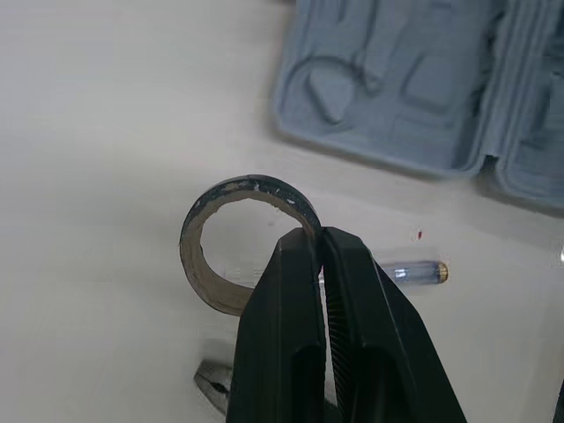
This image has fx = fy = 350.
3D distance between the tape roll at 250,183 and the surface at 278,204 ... 0.9cm
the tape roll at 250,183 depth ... 8.6cm
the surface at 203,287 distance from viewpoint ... 9.8cm
